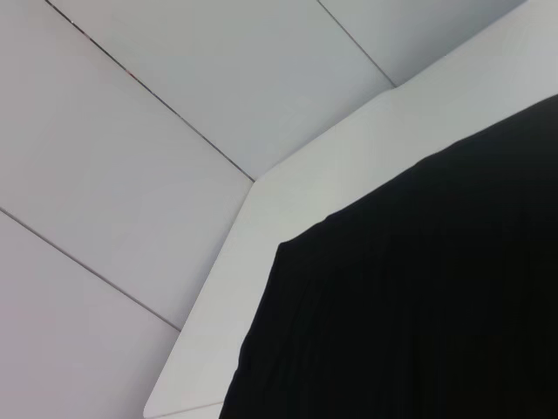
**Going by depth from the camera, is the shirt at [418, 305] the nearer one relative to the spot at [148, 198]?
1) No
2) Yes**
2) Yes

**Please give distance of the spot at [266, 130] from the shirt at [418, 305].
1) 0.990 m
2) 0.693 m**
2) 0.693 m

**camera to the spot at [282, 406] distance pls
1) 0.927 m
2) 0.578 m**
2) 0.578 m

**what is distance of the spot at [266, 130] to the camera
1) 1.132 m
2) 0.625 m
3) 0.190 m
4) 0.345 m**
1) 1.132 m

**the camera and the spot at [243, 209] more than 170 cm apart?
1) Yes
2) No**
2) No

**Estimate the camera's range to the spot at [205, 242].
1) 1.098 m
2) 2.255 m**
1) 1.098 m

